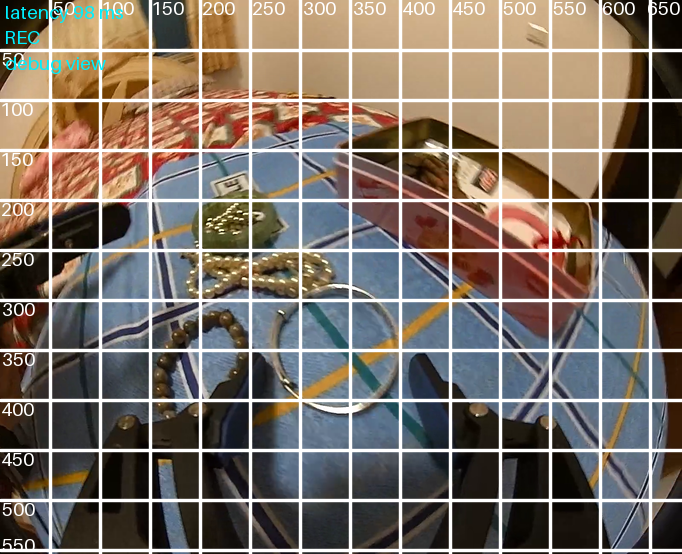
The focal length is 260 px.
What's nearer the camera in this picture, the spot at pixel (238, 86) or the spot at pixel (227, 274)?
spot at pixel (227, 274)
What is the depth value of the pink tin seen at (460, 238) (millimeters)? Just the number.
140
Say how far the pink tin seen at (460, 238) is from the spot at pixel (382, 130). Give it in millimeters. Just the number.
130
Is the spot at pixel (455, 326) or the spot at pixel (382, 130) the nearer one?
spot at pixel (455, 326)
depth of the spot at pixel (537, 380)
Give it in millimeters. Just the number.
109
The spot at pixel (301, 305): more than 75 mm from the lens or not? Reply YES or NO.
YES
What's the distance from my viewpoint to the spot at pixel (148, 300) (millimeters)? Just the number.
140
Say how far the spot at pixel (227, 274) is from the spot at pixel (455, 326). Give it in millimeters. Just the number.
138
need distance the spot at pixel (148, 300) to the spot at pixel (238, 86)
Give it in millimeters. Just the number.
2384
